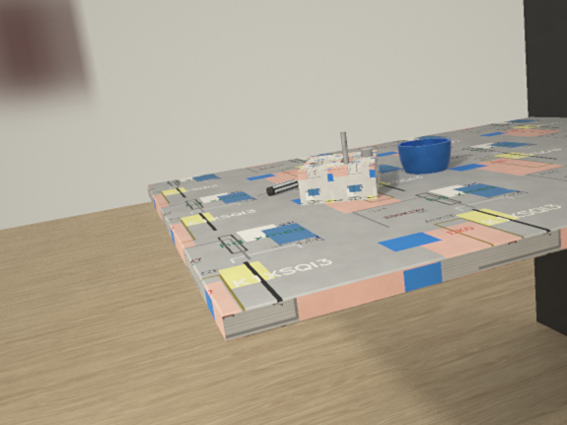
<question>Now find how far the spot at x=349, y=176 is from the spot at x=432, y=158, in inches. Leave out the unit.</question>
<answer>9.0</answer>
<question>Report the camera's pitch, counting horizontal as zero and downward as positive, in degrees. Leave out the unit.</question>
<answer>13</answer>
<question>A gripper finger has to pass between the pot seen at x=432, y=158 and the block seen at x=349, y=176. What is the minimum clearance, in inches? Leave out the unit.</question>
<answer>2.1</answer>
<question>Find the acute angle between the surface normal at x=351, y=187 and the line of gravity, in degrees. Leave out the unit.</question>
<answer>90</answer>
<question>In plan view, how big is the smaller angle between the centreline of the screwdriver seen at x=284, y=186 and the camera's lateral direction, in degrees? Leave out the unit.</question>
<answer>45</answer>
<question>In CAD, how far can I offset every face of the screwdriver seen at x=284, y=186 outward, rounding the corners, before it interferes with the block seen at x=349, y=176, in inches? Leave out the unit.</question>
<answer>1.2</answer>
